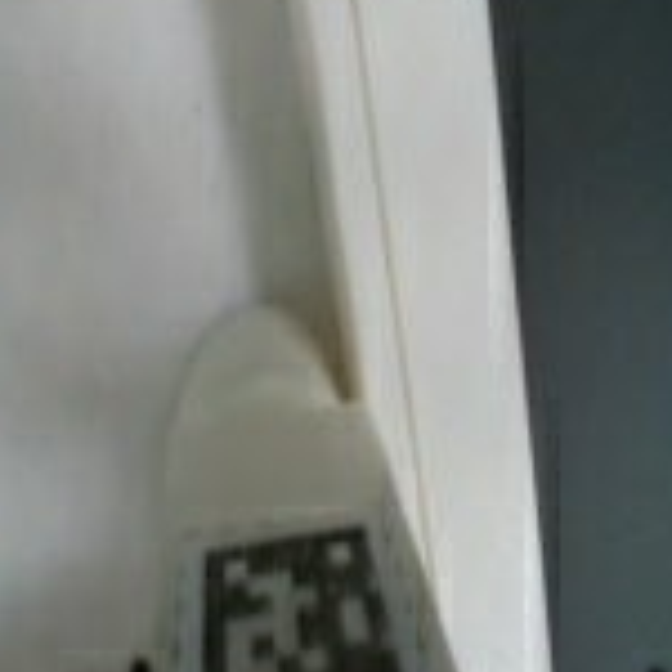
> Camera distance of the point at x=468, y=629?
roughly 12.8 centimeters
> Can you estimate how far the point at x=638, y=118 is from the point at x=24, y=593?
roughly 13.7 centimeters
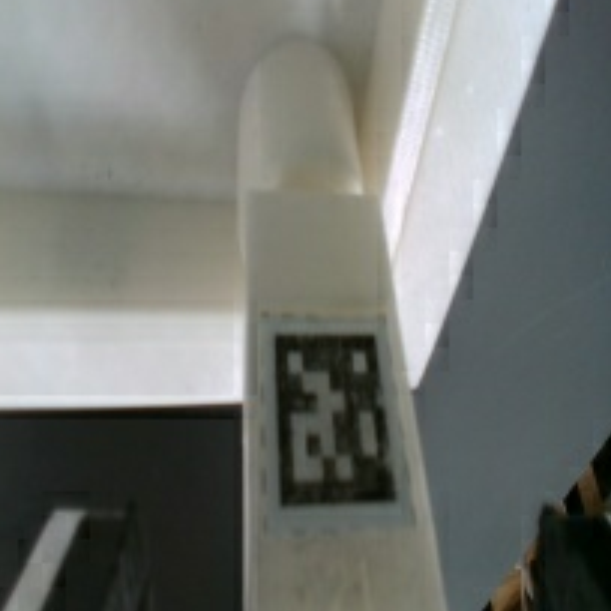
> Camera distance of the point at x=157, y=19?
roughly 11.9 centimeters
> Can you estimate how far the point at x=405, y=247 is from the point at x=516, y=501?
roughly 20.5 centimeters
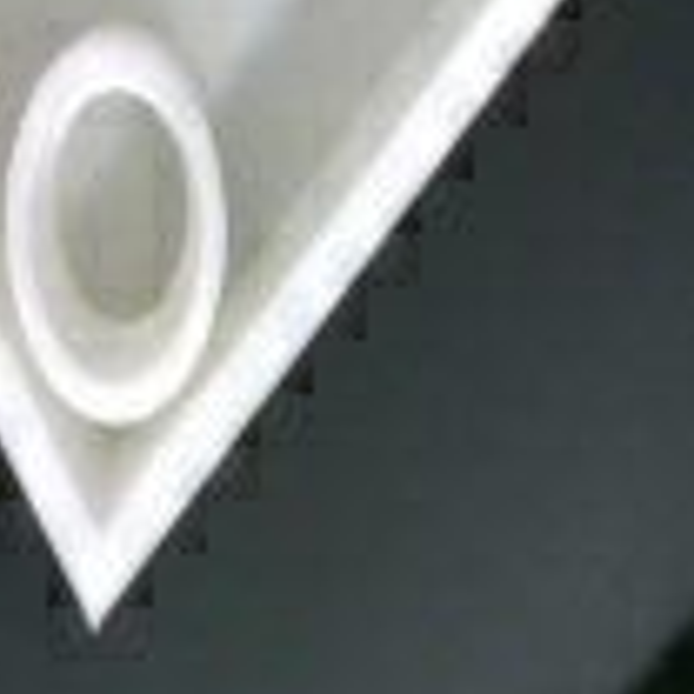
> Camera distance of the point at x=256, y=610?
roughly 19.1 centimeters
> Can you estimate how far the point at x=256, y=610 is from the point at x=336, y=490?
roughly 1.9 centimeters
